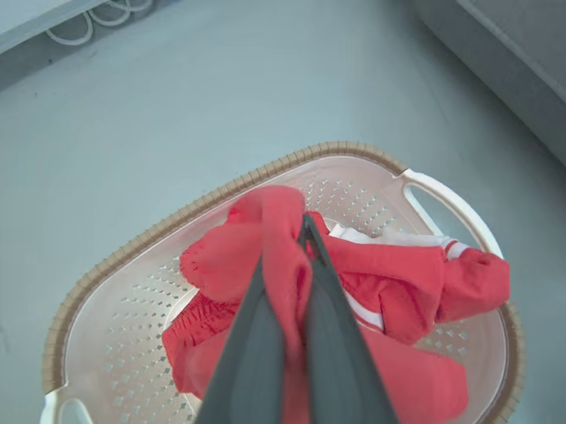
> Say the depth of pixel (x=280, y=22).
It's 45.4 cm away.
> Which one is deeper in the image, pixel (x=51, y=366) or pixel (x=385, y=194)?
I think pixel (x=385, y=194).
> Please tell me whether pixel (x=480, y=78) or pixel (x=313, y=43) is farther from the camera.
Pixel (x=313, y=43).
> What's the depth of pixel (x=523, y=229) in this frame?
It's roughly 35.8 cm from the lens.
